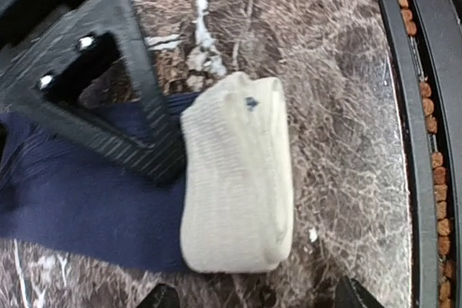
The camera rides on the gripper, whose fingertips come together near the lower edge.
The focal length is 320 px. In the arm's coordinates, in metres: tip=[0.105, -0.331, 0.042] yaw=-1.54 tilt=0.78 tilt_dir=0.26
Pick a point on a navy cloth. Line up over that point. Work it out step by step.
Navy cloth: pixel (64, 200)
Where the gripper would land: (275, 282)
Offset right in the image ≈ -0.105 m
Offset up in the image ≈ 0.034 m
Image right, in the arm's axes = (cos(yaw), sin(yaw)) = (cos(-1.54), sin(-1.54)) = (0.031, -1.000)
Image up, in the arm's axes = (-sin(yaw), cos(yaw)) = (1.000, 0.031)
Move = offset right × image right + offset up × image up = -0.105 × (0.031, -1.000) + 0.034 × (1.000, 0.031) = (0.031, 0.106) m
New position = tip + move = (0.105, -0.331) + (0.031, 0.106) = (0.136, -0.225) m
Distance to move = √(0.031² + 0.106²) = 0.110 m
Lined up to begin with (within 0.02 m)? 0.110 ≥ 0.02, so no
